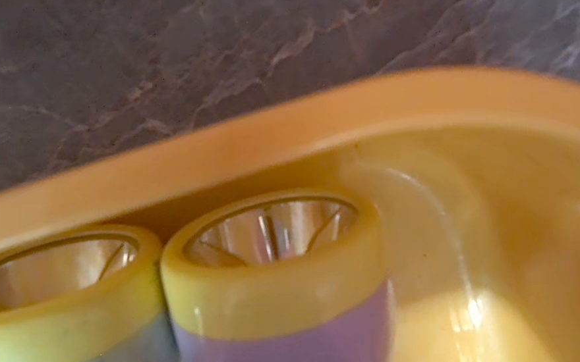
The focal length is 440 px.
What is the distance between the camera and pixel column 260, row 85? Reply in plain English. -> Estimated at 11.3 centimeters.
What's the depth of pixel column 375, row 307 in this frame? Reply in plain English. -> Depth: 7.5 centimeters.
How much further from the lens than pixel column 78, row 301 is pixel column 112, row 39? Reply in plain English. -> Roughly 3.8 centimeters farther from the camera.
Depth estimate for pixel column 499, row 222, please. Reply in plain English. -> I'd say 10.8 centimeters.
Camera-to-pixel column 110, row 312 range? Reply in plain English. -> Estimated at 7.3 centimeters.
